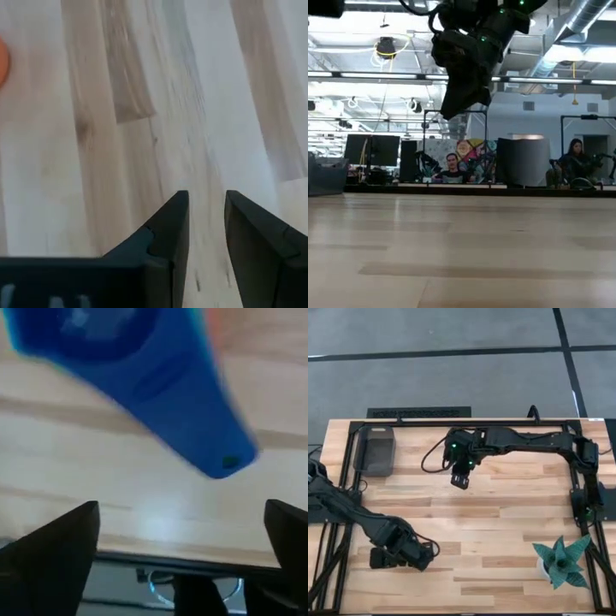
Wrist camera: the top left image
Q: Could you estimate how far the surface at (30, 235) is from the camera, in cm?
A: around 28.3 cm
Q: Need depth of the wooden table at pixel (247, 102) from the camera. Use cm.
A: around 24.5 cm
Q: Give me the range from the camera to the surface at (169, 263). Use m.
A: around 0.064 m
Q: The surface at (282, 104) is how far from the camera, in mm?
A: around 236 mm
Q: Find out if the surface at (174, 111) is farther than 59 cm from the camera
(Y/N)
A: N
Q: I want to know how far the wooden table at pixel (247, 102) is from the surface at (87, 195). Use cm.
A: around 17.4 cm
